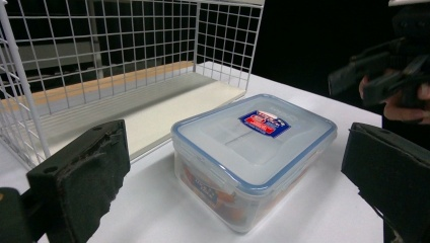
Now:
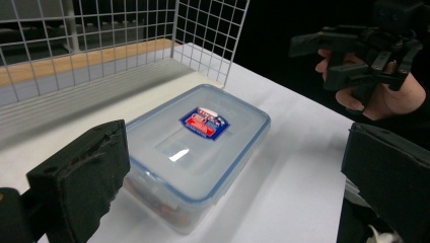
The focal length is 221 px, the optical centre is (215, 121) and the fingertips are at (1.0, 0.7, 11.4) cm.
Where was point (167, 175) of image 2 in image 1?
[225, 161]
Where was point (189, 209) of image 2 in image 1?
[245, 197]
